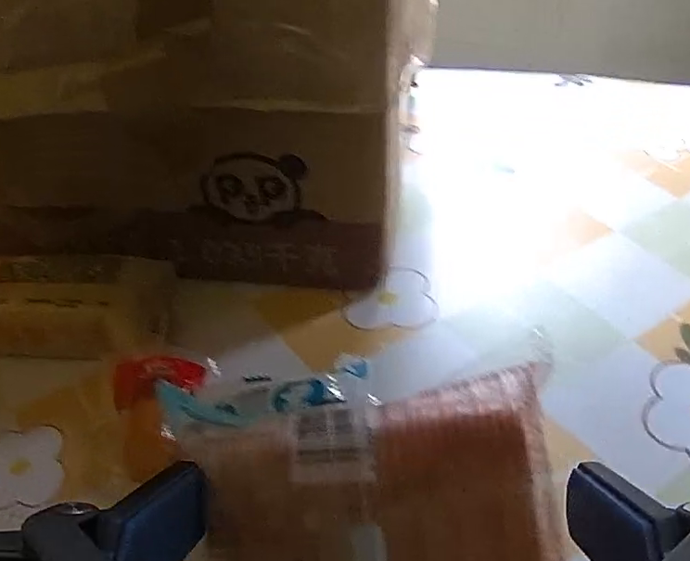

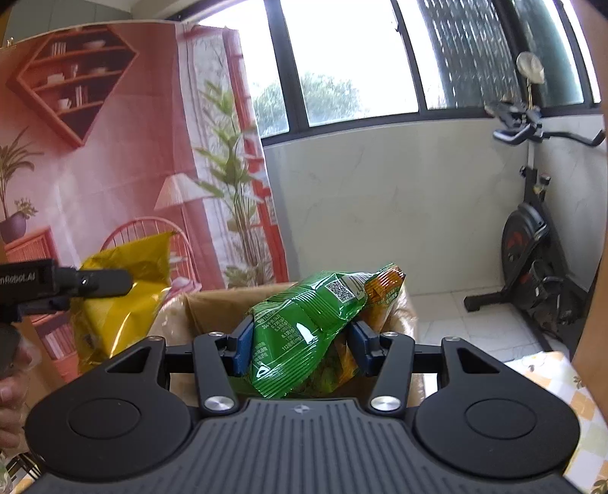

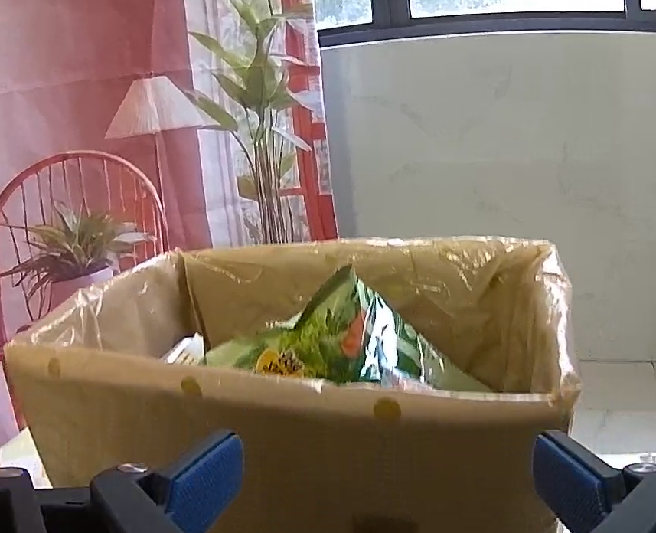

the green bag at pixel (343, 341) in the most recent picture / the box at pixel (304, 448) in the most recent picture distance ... 0.099 m
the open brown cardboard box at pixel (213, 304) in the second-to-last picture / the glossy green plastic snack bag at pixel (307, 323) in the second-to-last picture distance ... 0.272 m
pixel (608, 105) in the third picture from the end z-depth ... 0.433 m
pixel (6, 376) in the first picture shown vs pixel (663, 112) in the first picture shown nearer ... pixel (6, 376) in the first picture shown
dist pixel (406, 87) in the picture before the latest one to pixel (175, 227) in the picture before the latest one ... 1.424 m
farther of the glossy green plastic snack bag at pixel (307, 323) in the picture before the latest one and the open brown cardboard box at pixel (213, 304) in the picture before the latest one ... the open brown cardboard box
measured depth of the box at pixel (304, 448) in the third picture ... 0.225 m
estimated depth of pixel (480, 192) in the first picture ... 0.351 m
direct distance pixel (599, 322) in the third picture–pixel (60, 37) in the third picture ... 1.594 m
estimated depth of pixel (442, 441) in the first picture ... 0.151 m
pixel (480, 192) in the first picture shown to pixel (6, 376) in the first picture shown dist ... 0.245 m
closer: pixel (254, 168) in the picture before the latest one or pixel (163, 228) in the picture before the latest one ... pixel (163, 228) in the picture before the latest one
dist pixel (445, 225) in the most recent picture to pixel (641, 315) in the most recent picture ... 0.654 m
